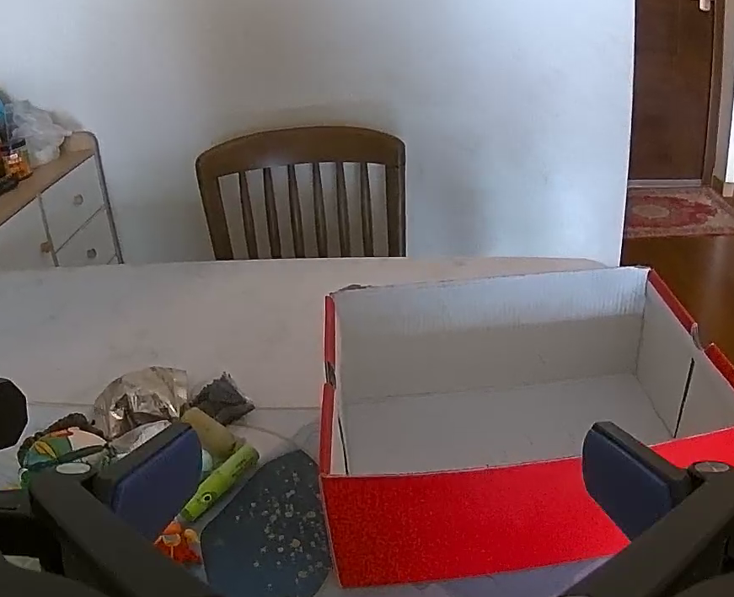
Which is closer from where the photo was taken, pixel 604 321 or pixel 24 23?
pixel 604 321

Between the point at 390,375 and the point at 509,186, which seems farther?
the point at 509,186

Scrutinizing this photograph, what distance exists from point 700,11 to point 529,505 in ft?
10.203

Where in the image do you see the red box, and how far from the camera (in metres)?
(484, 519), 0.348 metres

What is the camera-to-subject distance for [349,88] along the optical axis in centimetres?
135.6

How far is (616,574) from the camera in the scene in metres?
0.062

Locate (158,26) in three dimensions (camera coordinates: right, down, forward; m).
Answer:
(-0.482, -0.614, 1.290)

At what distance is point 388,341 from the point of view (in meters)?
0.531

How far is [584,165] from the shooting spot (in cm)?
141.5

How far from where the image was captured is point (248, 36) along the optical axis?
4.279 ft

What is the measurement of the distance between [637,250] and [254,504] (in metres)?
2.320

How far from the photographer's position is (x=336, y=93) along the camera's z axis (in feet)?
4.473

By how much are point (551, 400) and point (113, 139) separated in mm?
1279

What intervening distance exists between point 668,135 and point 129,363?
301.7cm

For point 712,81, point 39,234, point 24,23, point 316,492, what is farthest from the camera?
point 712,81

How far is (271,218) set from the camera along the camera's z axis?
4.593 ft

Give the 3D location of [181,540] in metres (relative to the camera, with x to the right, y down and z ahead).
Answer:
(-0.130, 0.169, 0.404)

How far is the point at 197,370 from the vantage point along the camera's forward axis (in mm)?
618
